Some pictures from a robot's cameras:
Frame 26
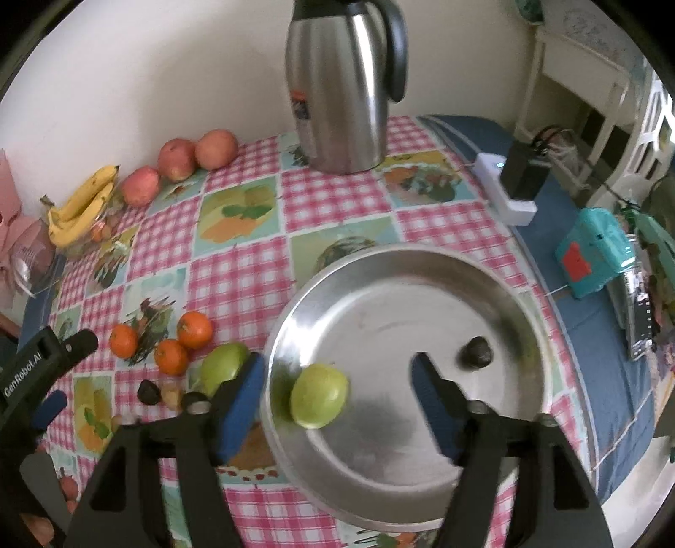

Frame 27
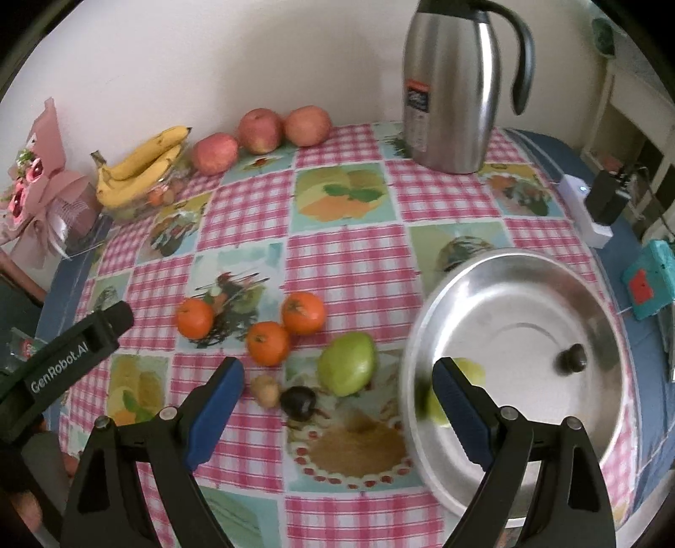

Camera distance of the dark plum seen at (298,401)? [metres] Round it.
0.17
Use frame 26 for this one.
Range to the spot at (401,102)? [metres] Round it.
0.37
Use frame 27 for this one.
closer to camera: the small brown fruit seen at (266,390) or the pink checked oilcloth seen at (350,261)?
small brown fruit
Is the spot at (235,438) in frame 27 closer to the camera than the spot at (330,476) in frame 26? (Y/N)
N
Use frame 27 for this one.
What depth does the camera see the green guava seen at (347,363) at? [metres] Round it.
0.17
